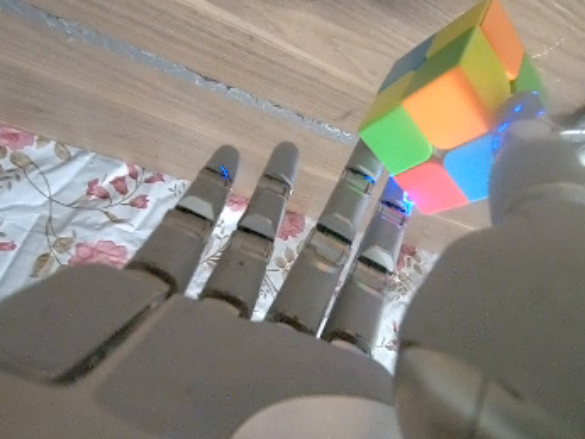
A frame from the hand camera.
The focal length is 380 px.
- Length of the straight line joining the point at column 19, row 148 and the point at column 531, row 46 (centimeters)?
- 54.3 centimetres
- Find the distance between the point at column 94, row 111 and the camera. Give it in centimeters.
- 39.5 centimetres
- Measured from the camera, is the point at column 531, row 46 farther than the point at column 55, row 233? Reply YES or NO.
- NO
